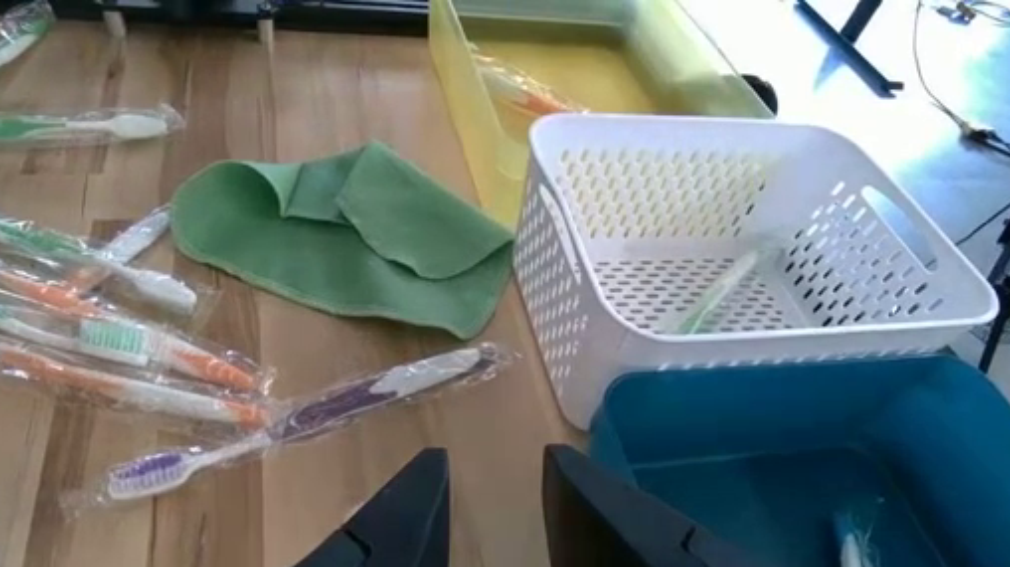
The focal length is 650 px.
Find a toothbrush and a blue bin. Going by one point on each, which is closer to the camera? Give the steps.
Toothbrush: at (156, 474), depth ≈ 25.4 cm
Blue bin: at (770, 446), depth ≈ 31.1 cm
Comparison: 25.4 < 31.1
Closer to the camera: toothbrush
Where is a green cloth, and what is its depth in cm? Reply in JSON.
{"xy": [336, 229], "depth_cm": 36.4}
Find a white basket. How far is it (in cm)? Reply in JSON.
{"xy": [659, 191], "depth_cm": 36.8}
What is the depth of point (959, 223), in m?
1.982
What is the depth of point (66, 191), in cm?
35.6
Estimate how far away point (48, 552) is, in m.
0.240
